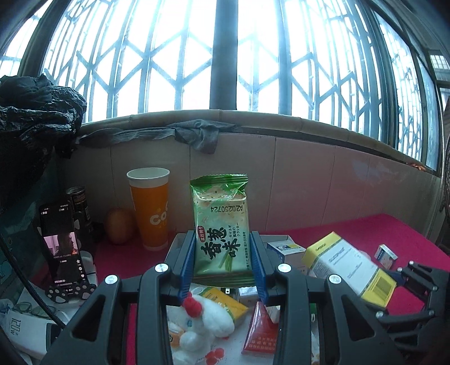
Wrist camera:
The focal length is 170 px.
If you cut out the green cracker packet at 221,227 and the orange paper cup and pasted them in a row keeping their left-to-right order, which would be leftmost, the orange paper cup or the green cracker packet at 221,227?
The orange paper cup
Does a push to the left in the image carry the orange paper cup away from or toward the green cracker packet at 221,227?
Away from
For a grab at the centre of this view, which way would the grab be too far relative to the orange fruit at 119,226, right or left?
Right
